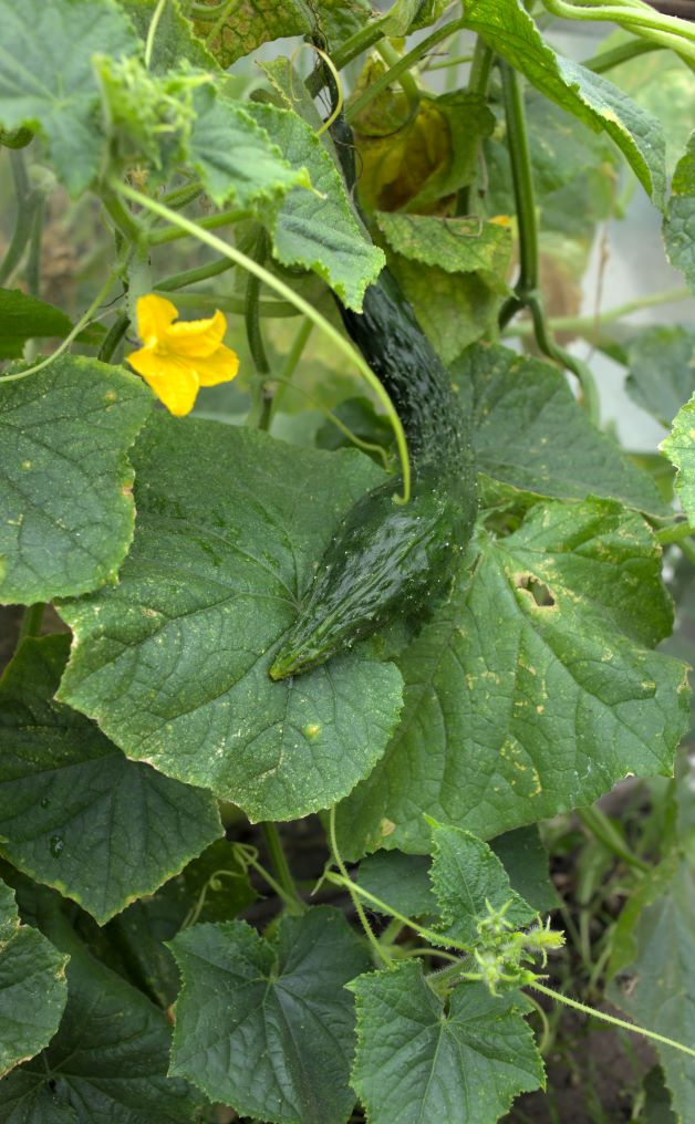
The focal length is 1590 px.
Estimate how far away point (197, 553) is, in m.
0.78
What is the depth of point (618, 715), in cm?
82.5
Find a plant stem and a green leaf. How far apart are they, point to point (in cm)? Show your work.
Plant stem: at (293, 301), depth: about 61.7 cm
Green leaf: at (228, 625), depth: about 76.0 cm
Offset across the image: about 13.6 cm
Depth offset = 76.0 - 61.7 = 14.3 cm
Distance = sqrt(offset across the image^2 + depth offset^2) = sqrt(13.6^2 + 14.3^2) = 19.7 cm
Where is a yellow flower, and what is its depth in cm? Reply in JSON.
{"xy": [180, 353], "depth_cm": 70.3}
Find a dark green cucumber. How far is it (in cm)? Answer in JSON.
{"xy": [381, 526], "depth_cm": 79.0}
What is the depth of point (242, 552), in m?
0.80
